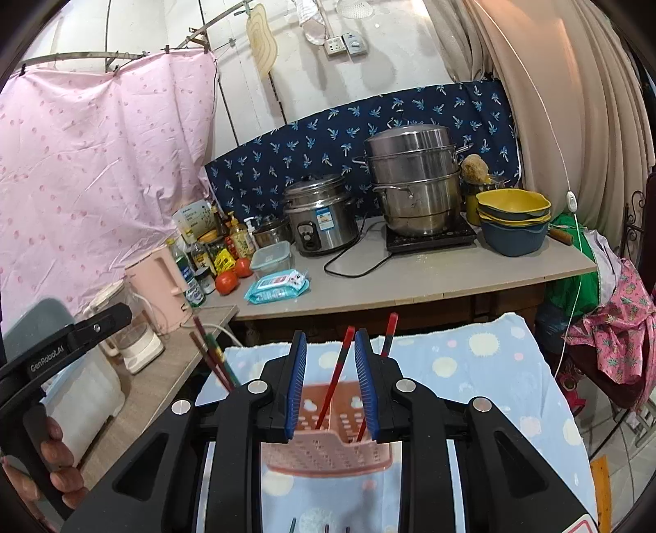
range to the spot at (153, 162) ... 81.6 centimetres.
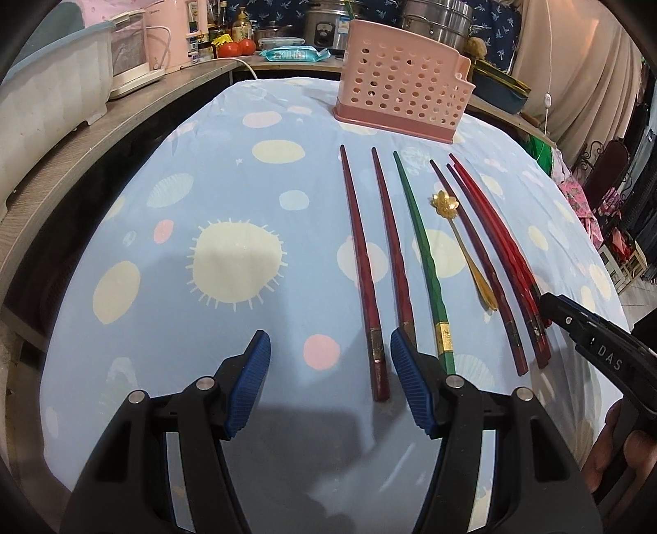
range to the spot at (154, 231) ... 15.9 centimetres.
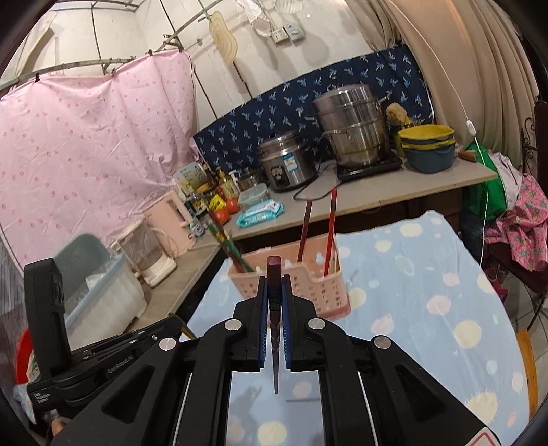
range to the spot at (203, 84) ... 113.3 centimetres.
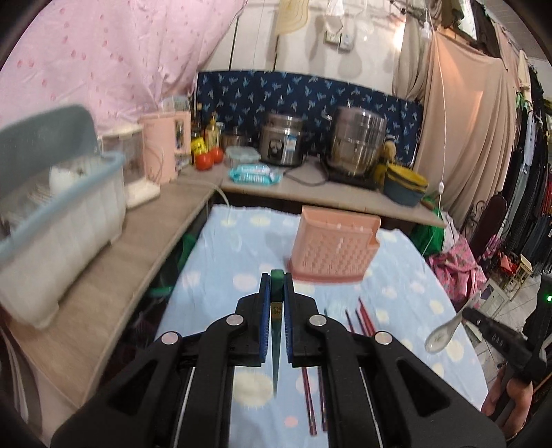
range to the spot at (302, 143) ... 100.9 centimetres.
